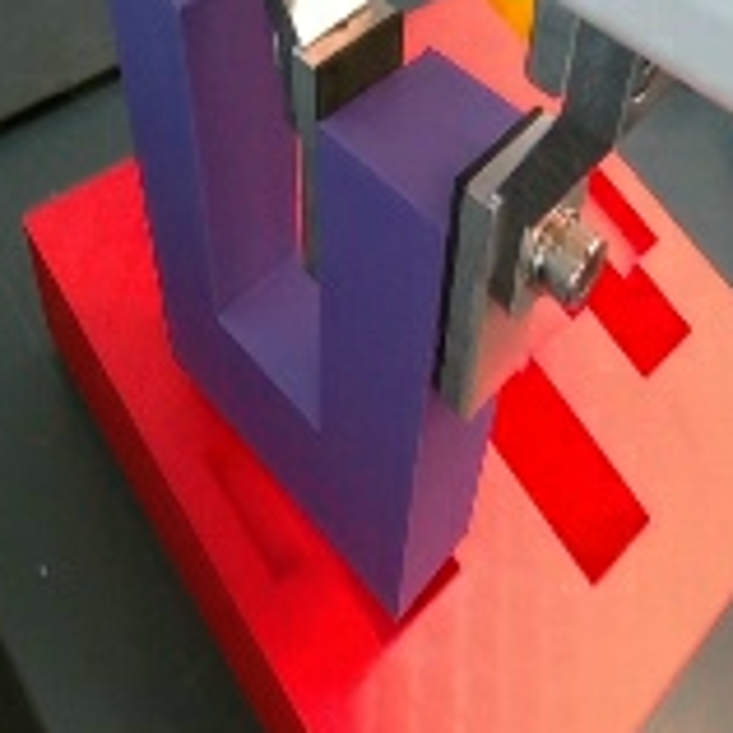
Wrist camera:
The point at [164, 545] closer than 60 cm to the lens?
Answer: yes
the depth at the point at [456, 623] in centimeters? Round it. Reply in plain English.
Answer: Looks like 22 cm.
Depth of the point at [266, 596] from the viewer in centimeters? Round it. Reply in plain English.
Answer: It's 22 cm away.
